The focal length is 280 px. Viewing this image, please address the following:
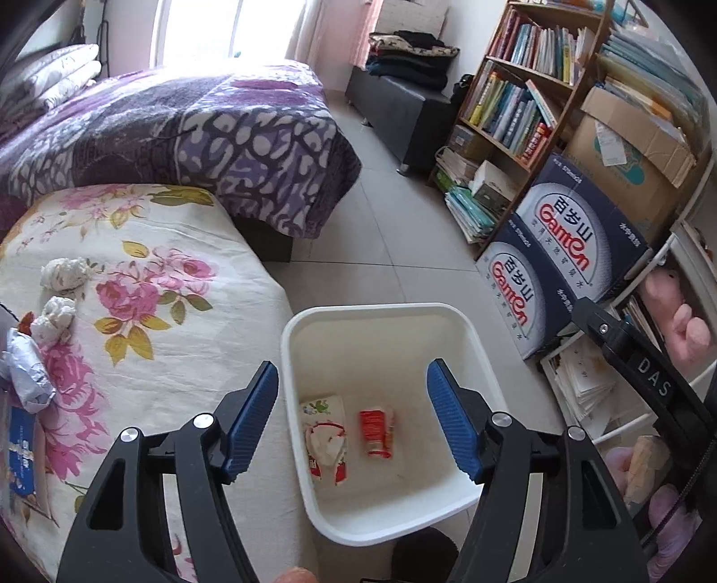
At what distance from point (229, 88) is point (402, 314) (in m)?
0.648

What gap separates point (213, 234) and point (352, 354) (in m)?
0.249

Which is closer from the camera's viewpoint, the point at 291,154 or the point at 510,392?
the point at 291,154

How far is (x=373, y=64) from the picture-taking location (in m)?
1.232

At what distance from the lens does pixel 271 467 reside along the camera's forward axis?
17.9 cm

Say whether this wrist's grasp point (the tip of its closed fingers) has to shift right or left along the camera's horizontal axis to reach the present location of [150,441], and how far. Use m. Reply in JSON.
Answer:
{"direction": "left", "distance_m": 0.064}

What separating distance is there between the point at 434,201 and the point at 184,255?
1029mm

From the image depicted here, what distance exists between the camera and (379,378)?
40.2 centimetres

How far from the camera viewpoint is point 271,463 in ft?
0.593

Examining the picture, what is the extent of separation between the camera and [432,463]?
0.356 metres

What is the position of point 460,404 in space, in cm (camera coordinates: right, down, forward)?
(3.5, 3.5, 8.1)

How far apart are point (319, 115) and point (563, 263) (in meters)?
0.659

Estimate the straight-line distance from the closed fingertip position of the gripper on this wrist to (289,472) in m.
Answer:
0.123

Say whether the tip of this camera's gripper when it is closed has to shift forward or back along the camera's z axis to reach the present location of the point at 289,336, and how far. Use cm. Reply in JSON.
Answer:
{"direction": "forward", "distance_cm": 11.8}

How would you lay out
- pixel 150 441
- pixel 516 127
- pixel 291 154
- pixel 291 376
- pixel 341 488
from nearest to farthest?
pixel 150 441 → pixel 291 376 → pixel 341 488 → pixel 291 154 → pixel 516 127

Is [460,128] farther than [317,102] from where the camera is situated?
Yes

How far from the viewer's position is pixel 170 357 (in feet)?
0.674

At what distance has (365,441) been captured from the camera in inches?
16.15

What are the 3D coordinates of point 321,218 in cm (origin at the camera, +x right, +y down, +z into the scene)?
(-6.3, -15.5, 52.8)

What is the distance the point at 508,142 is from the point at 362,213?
589mm

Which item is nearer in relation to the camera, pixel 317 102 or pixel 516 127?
pixel 317 102

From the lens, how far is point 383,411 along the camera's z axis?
0.415 metres

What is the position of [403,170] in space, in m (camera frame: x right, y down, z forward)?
(0.232, -0.579, 1.153)

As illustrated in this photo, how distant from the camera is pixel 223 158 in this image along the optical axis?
1.271ft

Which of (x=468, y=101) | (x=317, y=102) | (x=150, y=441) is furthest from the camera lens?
(x=468, y=101)

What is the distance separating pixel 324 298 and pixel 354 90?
1.904m

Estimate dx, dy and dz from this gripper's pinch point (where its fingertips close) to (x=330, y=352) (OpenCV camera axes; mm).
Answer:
(-27, 31, 196)
